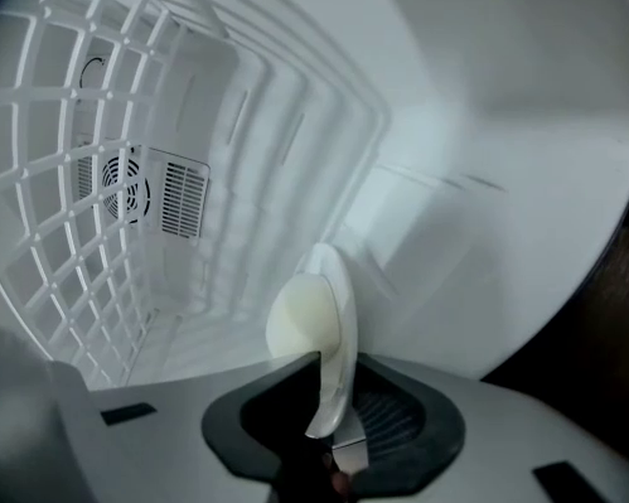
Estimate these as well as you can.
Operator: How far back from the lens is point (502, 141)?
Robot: 0.054 metres from the camera.
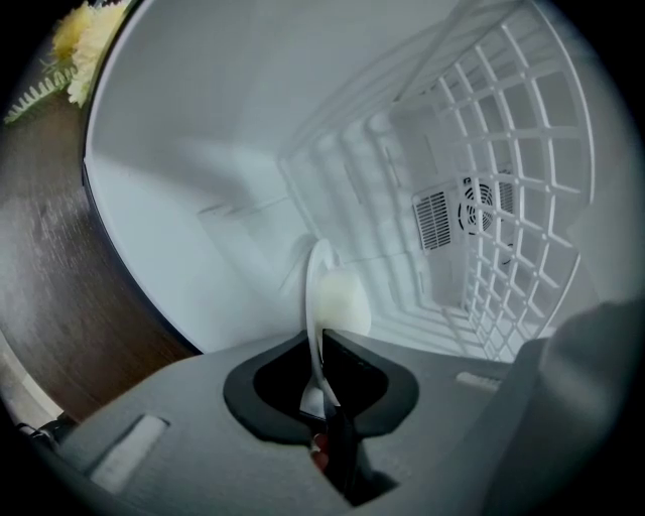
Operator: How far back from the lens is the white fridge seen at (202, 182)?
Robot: 0.070 metres from the camera.
